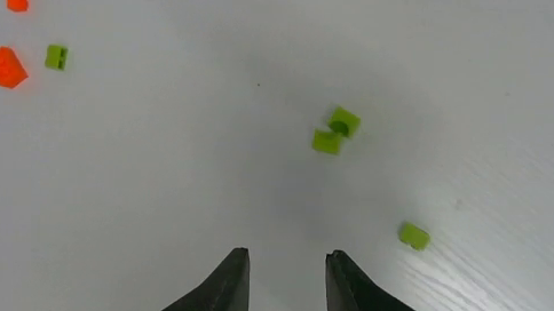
If a cursor moved straight across the picture from left to right, would it pass the green lego at (x=413, y=236) before the orange lego at (x=4, y=64)?
(1) yes
(2) no
Answer:
(2)
If the image is read out row by row starting from the top, is the orange lego at (x=4, y=64) reached before the green lego at (x=413, y=236)?
(1) no
(2) yes
Answer:
(2)
Would it be a mistake to describe the orange lego at (x=4, y=64) as being to the right of the green lego at (x=413, y=236) in this photo?
(1) yes
(2) no
Answer:
(1)
